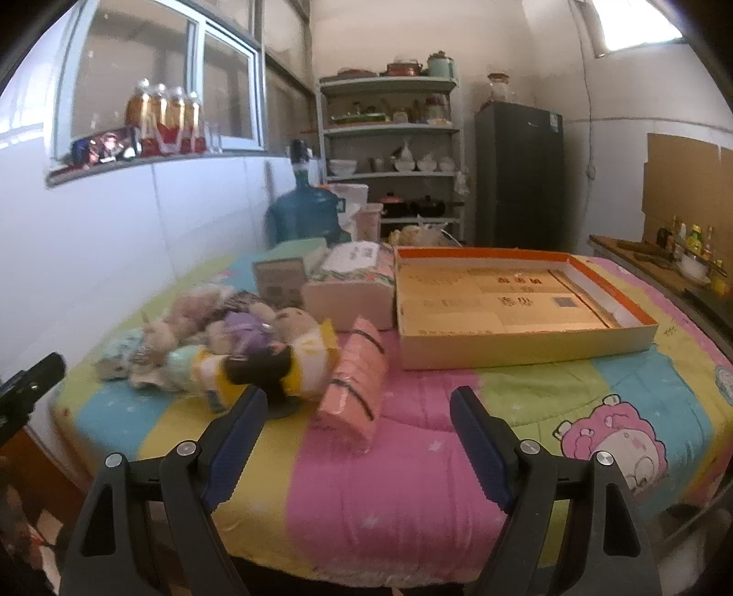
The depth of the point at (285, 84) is 136.9 cm.
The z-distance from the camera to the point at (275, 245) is 107.2 cm.
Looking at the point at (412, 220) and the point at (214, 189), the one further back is the point at (412, 220).
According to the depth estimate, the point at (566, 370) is 19.4 cm from the camera.
